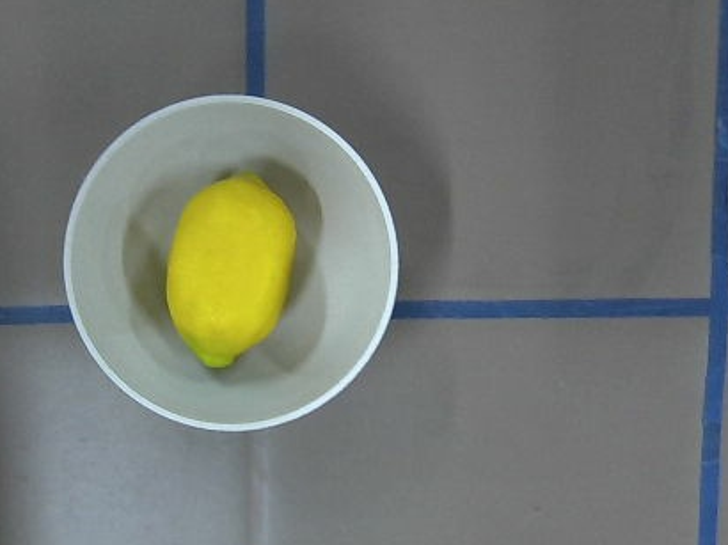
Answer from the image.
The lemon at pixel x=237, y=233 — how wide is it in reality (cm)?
5.7 centimeters
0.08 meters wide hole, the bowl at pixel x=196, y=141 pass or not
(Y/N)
N
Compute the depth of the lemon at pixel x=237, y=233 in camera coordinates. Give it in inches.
15.1 inches
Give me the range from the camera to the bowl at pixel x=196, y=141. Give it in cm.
39.2 centimeters
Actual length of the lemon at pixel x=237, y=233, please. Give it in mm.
96 millimeters
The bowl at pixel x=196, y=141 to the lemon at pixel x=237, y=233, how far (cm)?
5.1 centimeters
